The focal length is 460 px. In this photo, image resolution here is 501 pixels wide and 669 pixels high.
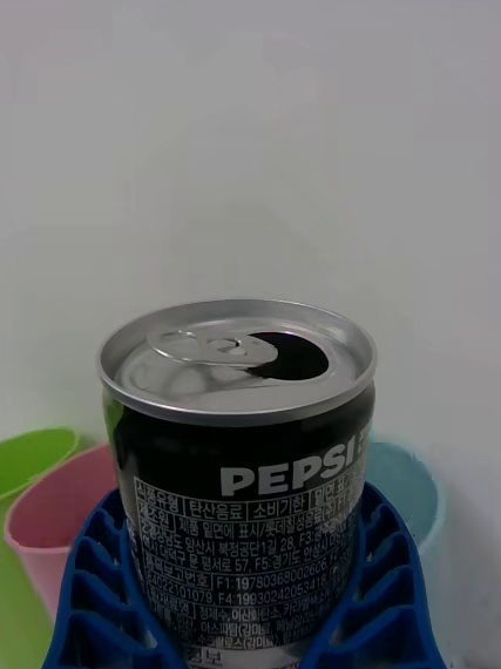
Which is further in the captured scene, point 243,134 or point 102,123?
point 102,123

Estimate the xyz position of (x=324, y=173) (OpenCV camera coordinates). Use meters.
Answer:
(0.051, -0.111, 0.317)

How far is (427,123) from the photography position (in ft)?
0.920

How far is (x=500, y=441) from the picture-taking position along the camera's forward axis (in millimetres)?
313

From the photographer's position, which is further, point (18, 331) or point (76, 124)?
point (18, 331)

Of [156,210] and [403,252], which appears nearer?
[403,252]

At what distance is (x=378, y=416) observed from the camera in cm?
34.9

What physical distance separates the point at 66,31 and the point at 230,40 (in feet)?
0.533

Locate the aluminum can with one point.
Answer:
(242,472)

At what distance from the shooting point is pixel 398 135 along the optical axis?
0.290 metres

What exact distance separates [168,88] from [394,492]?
0.343 metres

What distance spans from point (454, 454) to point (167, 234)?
283 millimetres

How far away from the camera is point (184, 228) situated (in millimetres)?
382

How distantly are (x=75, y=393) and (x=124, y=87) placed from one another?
31.8 centimetres

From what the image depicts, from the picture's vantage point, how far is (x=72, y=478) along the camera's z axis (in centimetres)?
42.7

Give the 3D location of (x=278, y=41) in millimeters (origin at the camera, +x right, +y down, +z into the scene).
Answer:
(19, -197, 307)

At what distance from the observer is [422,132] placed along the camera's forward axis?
0.926ft

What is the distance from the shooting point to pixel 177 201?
0.378 meters
